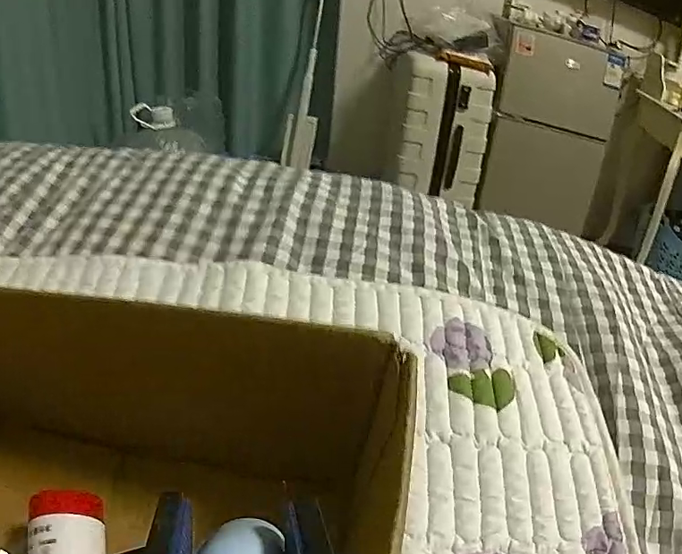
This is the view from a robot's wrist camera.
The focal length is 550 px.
| measured depth of the floral quilt at [516, 481] | 0.28 m |
| measured depth of the spot at pixel [454, 6] | 1.82 m |
| measured depth of the spot at pixel [275, 53] | 2.03 m |
| measured depth of the spot at pixel [301, 76] | 2.03 m |
| measured depth of the spot at pixel [521, 425] | 0.31 m |
| measured depth of the spot at pixel [76, 70] | 1.80 m |
| the spot at pixel [301, 76] to the floral quilt at [516, 481] dist | 1.98 m |
| camera range to the spot at pixel [655, 38] | 1.76 m |
